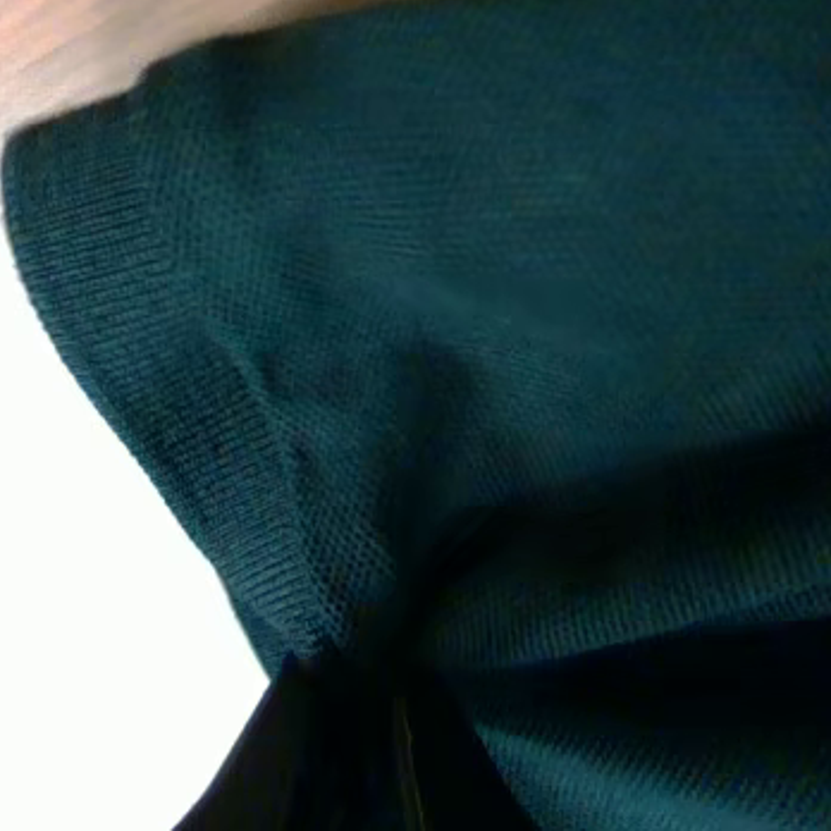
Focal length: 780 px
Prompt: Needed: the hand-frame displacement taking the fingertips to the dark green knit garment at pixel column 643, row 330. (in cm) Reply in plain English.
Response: Go 3.5 cm to the right, 4.0 cm up and 1.7 cm forward.

